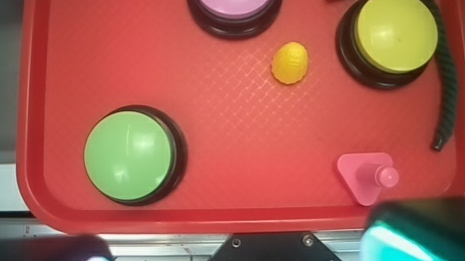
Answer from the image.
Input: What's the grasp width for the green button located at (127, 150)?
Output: Approximately 6.8 cm
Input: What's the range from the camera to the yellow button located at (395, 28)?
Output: Approximately 26.5 cm
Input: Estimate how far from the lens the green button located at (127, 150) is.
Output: Approximately 25.1 cm
